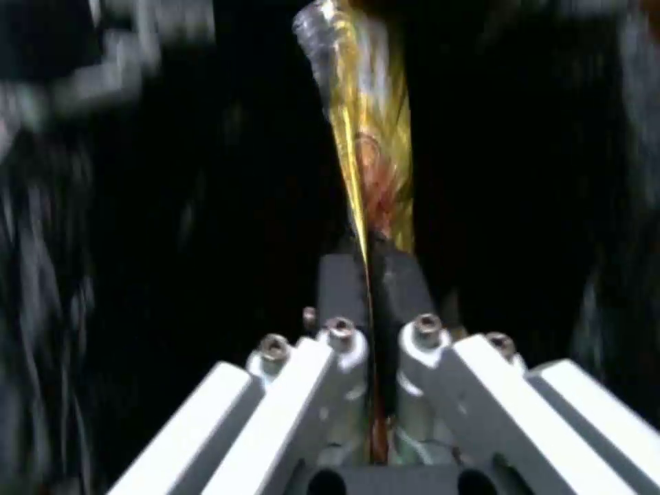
### What depth does the camera see the surface at column 377, row 245 at, in cm? Tell me briefly.
Maybe 12.3 cm.

